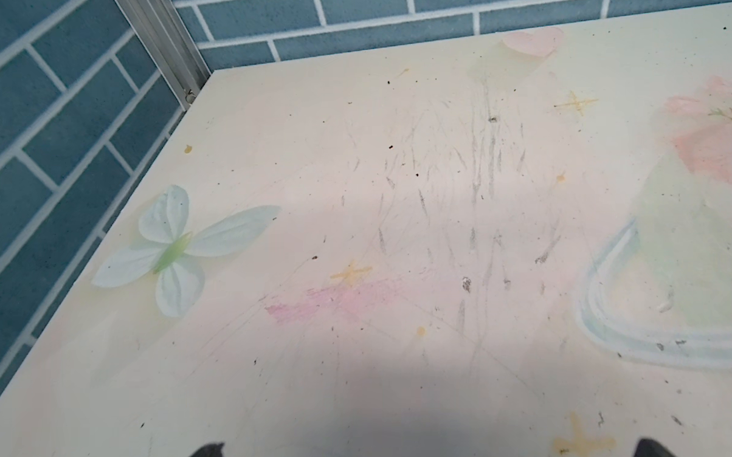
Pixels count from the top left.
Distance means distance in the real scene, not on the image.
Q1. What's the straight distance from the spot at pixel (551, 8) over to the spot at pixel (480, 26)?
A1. 6.8 cm

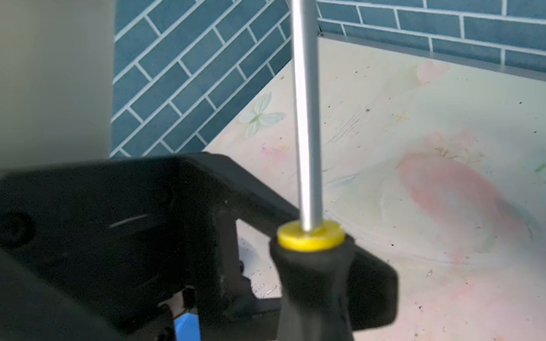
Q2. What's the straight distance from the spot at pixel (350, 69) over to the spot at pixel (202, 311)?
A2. 58.8 cm

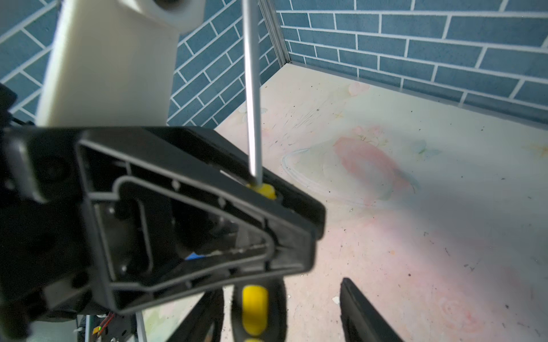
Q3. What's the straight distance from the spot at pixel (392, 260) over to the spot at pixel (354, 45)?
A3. 48.9 cm

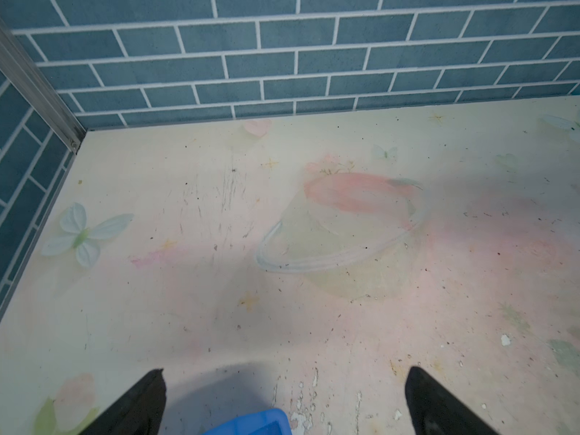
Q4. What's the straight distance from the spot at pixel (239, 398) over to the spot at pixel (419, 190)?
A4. 35.8 cm

